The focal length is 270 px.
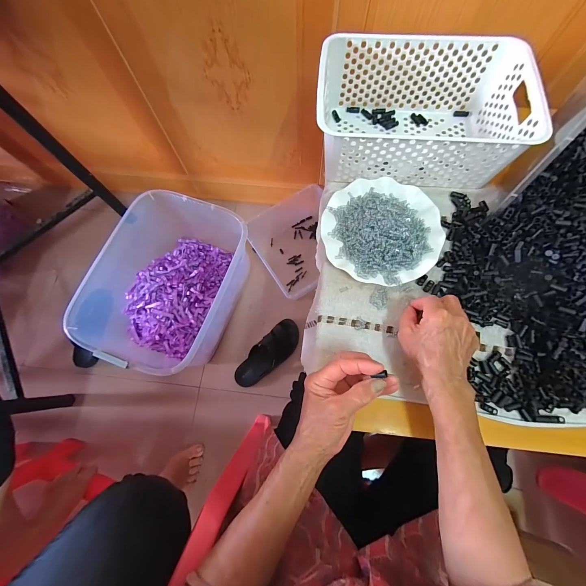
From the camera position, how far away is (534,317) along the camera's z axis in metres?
0.376

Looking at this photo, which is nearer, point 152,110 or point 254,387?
point 152,110

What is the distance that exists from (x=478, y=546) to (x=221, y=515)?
29.8 cm

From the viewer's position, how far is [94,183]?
0.826 meters

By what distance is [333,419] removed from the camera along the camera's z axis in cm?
28.6

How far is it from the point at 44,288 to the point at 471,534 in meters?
1.299

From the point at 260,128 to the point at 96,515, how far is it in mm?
832

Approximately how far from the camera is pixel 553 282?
1.235 ft

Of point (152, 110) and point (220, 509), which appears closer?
point (220, 509)

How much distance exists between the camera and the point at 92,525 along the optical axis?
33.6cm

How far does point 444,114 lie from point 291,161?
43.0 cm

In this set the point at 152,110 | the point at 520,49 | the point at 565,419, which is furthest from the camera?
the point at 152,110

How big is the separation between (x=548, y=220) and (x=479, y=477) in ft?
1.148

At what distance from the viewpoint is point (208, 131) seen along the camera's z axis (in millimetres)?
748

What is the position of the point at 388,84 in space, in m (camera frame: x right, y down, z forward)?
(0.169, -0.369, 0.473)

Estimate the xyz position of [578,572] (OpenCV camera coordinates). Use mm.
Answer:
(587, 575, 550)

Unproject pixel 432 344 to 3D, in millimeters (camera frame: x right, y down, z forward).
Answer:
(162, 60, 312)

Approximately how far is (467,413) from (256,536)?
0.891 feet

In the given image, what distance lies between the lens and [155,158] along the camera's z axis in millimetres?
846

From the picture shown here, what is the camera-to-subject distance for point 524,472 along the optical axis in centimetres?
77.5

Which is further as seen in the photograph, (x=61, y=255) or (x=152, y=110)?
(x=61, y=255)

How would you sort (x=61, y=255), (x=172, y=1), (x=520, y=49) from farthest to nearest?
(x=61, y=255), (x=172, y=1), (x=520, y=49)

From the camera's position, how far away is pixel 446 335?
31.0cm
